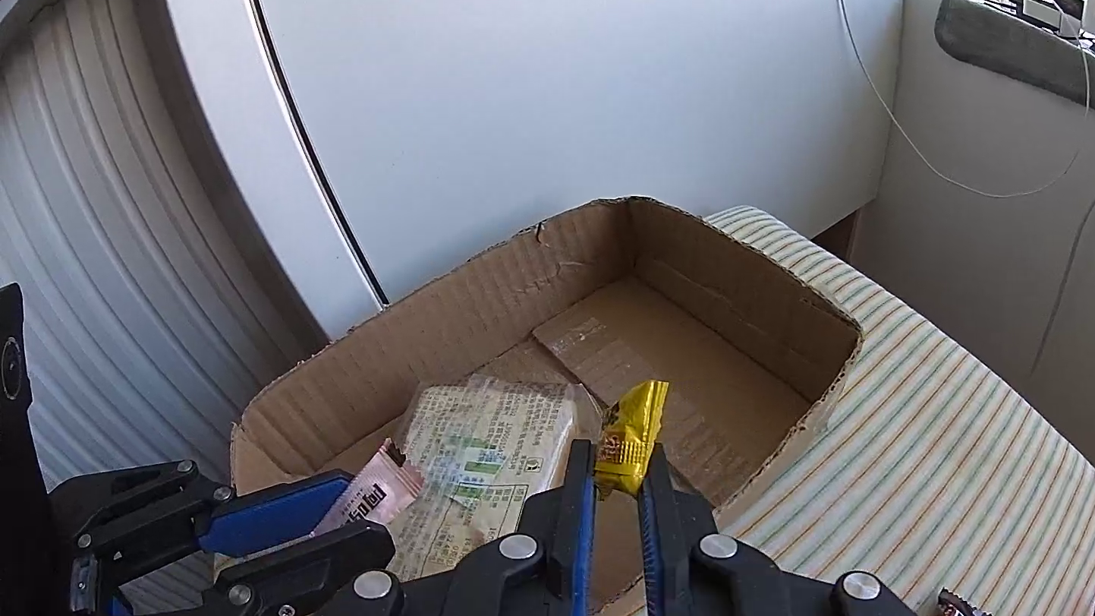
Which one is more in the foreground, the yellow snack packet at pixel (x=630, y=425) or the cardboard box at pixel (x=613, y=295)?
yellow snack packet
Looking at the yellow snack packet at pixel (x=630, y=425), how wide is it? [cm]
1.3
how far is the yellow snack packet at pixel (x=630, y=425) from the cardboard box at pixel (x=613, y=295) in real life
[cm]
17.7
